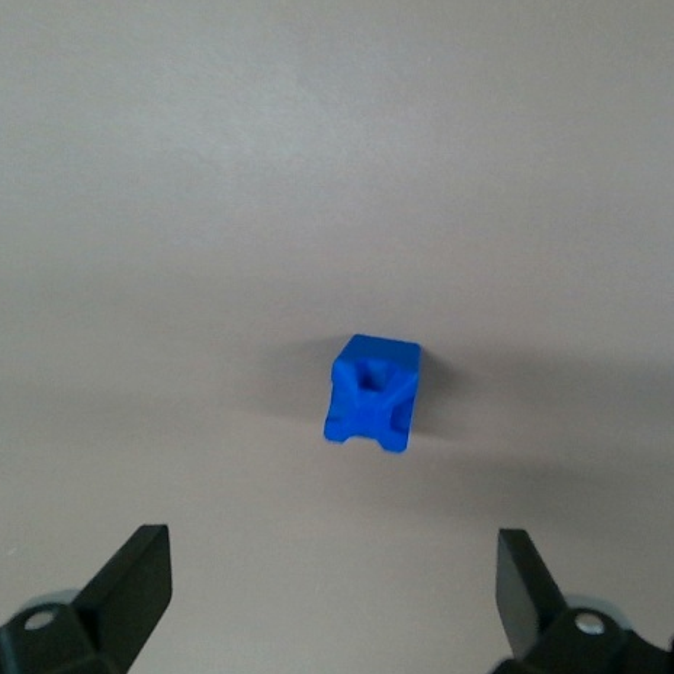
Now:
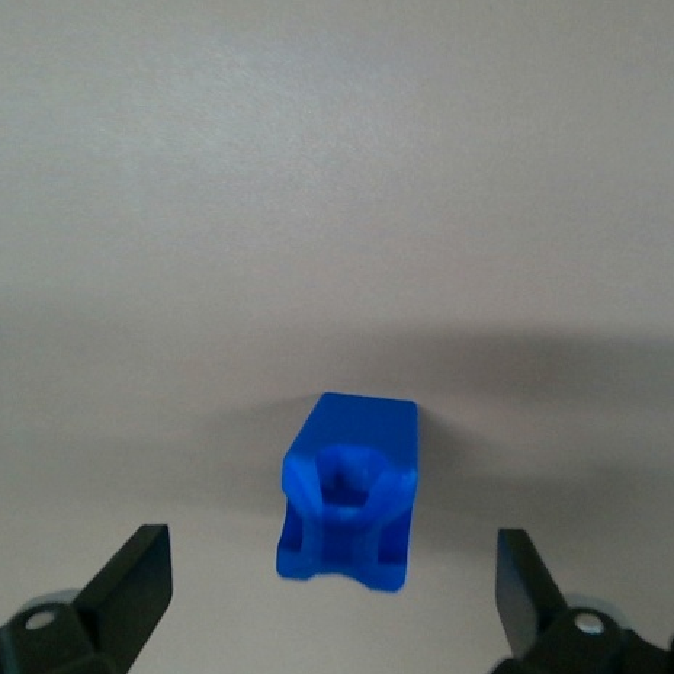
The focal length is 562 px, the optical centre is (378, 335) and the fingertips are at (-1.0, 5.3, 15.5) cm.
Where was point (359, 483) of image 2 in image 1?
[380, 382]
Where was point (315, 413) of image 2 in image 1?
[350, 343]
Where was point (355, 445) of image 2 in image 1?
[377, 359]
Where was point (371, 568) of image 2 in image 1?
[385, 432]
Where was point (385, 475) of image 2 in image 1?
[397, 374]
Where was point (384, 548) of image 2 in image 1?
[394, 420]
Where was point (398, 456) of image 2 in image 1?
[407, 366]
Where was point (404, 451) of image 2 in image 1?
[410, 364]
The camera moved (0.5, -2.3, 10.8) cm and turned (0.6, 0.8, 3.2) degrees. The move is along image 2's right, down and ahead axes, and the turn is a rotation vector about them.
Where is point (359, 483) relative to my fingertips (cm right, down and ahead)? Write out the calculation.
In image 1: (380, 382)
Lens distortion: small
Corrected for the turn = (380, 382) rotated by (-0.6, -0.8, -3.2) degrees = (375, 388)
Parallax in y = 388 - 483 = -95 px
Pixels from centre = 388 - 335 = 53 px
Depth = (focal length * move down - pixels from centre * move ahead) / parallax = (562 * (-2.3) - 53 * 10.8) / (-95) = (-1292.6 - 572.4) / (-95) = -1865 / (-95) = 19.6 cm
Right of the camera = (x - centre x) * depth / focal length = (359 - 378) * 19.6 / 562 = -0.7 cm
Down from the camera = (y - centre y) * depth / focal length = (483 - 335) * 19.6 / 562 = 5.2 cm
From the fingertips = (right, down, depth) - fingertips = (-0.7, 5.2, 19.6) - (-1.0, 5.3, 15.5) = (0.3, -0.1, 4.1) cm
Between the fingers? no
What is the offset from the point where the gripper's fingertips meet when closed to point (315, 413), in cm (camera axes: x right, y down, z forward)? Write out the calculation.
In image 1: (350, 343)
Lens distortion: small
Corrected for the turn = (350, 343) rotated by (-0.6, -0.8, -3.2) degrees = (343, 351)
Parallax in y = 351 - 413 = -62 px
Pixels from centre = 351 - 335 = 16 px
Depth = (focal length * move down - pixels from centre * move ahead) / parallax = (562 * (-2.3) - 16 * 10.8) / (-62) = (-1292.6 - 172.8) / (-62) = -1465.4 / (-62) = 23.6 cm
Right of the camera = (x - centre x) * depth / focal length = (315 - 378) * 23.6 / 562 = -2.6 cm
Down from the camera = (y - centre y) * depth / focal length = (413 - 335) * 23.6 / 562 = 3.3 cm
From the fingertips = (right, down, depth) - fingertips = (-2.6, 3.3, 23.6) - (-1.0, 5.3, 15.5) = (-1.6, -2.0, 8.1) cm
Between the fingers? no
